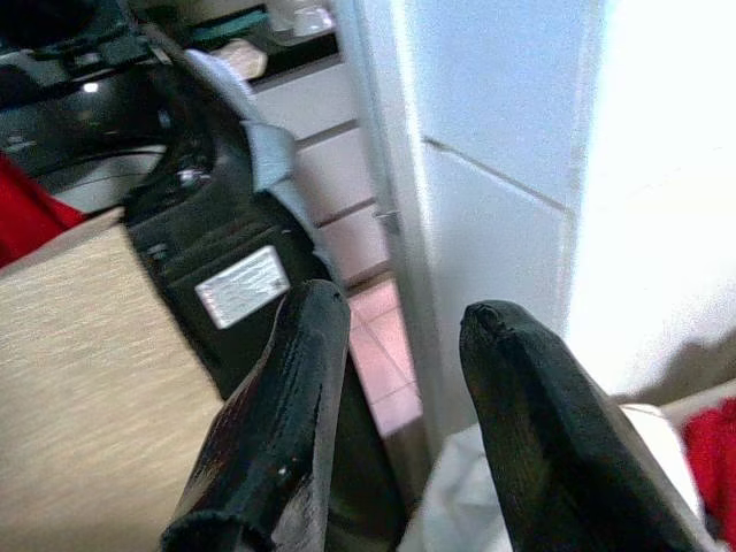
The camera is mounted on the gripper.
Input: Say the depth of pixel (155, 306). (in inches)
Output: approximately 12.7 inches
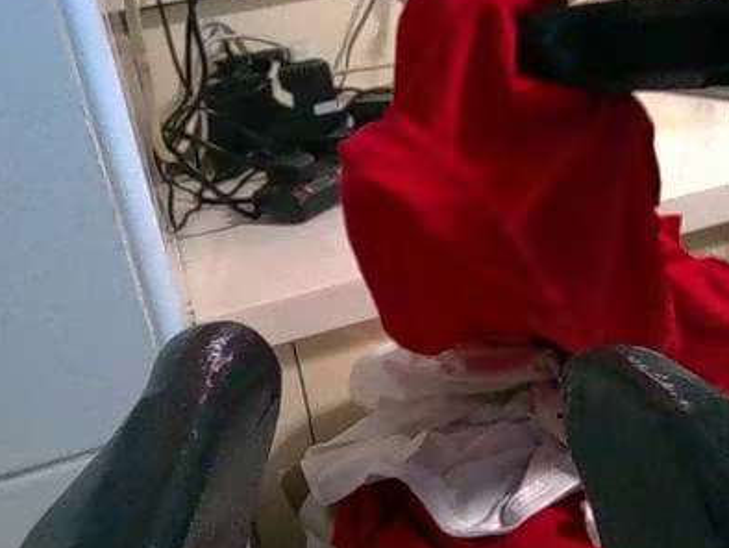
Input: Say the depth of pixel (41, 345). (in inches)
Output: approximately 9.5 inches
